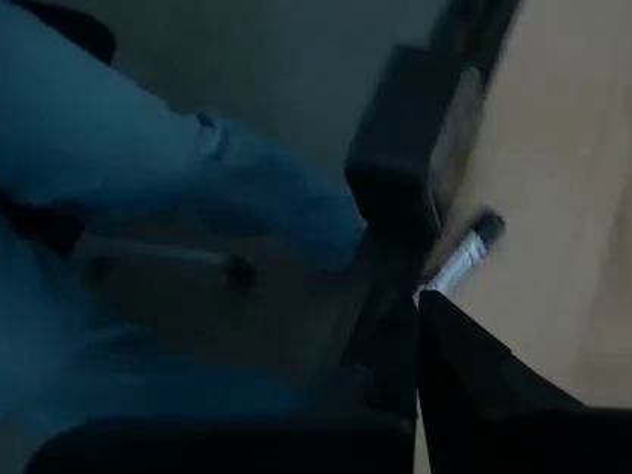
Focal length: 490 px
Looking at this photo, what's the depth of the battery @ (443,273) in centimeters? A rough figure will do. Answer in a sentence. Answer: The camera is separated from the battery @ (443,273) by 17 centimeters.
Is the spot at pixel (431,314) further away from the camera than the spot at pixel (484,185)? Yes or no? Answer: no
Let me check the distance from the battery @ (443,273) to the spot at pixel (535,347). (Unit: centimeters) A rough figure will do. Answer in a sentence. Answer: Taking depth into account, the battery @ (443,273) and the spot at pixel (535,347) are 4 centimeters apart.
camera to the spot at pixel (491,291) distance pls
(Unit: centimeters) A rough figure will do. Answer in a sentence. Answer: The distance between the lens and the spot at pixel (491,291) is 16 centimeters.
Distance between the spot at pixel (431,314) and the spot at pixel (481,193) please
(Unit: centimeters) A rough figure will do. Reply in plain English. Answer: Straight-line distance, the spot at pixel (431,314) to the spot at pixel (481,193): 10 centimeters.
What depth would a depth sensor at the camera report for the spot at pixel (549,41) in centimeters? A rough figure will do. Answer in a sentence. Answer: The spot at pixel (549,41) lies at roughly 19 centimeters from the camera.
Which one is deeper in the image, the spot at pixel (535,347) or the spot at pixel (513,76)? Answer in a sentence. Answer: Of the pair the spot at pixel (513,76) and the spot at pixel (535,347), the one farther out is the spot at pixel (513,76).
